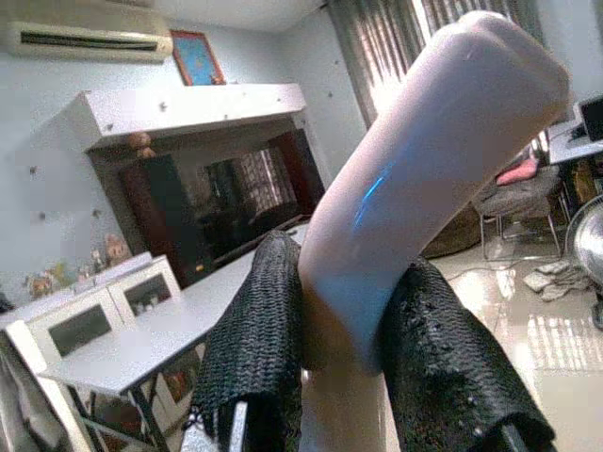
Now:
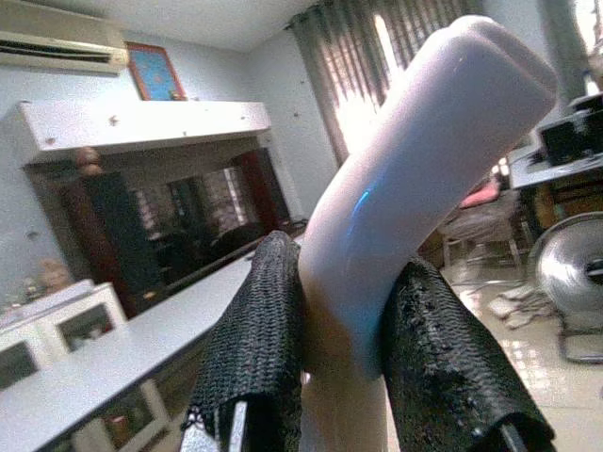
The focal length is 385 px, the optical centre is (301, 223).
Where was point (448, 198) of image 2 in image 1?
on the gripper
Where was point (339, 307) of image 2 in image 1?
moved
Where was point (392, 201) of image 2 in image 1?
moved
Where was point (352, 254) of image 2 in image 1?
moved
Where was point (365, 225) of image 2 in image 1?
moved
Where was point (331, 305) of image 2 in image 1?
moved
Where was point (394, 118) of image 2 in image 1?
on the gripper
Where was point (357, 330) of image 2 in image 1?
on the gripper
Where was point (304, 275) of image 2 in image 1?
on the gripper
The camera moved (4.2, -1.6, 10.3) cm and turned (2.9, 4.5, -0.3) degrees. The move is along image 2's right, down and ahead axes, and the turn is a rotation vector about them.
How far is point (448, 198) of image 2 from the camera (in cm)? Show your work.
In image 1: it moves with the camera, so can't triangulate
Depth ≈ 7.5 cm
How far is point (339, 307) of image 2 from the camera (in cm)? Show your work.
In image 1: it moved, so can't triangulate
Depth ≈ 7.6 cm
